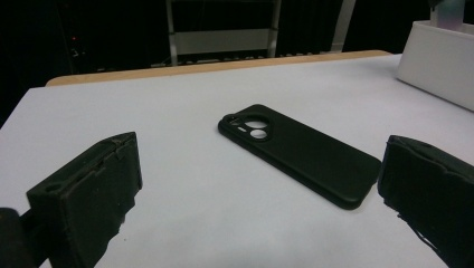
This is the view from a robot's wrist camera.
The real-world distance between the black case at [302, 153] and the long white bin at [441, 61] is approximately 0.31 m.
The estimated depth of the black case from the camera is 0.24 m.
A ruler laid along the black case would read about 0.16 m.
